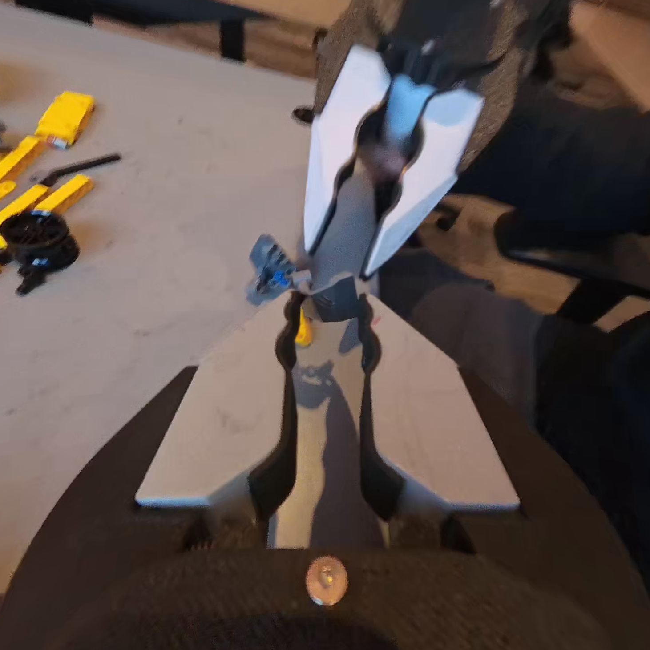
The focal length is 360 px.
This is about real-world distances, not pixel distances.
the point at (643, 500) to the point at (448, 167) straight line = 8.9 in.
deeper object, the point at (643, 500) vs the point at (458, 538) = The point at (643, 500).
estimated 3D distance, the point at (217, 292) to the point at (458, 538) = 7.6 in.
depth at the point at (402, 57) = 7.1 in.
closer one (the point at (10, 522), the point at (217, 292)) = The point at (10, 522).
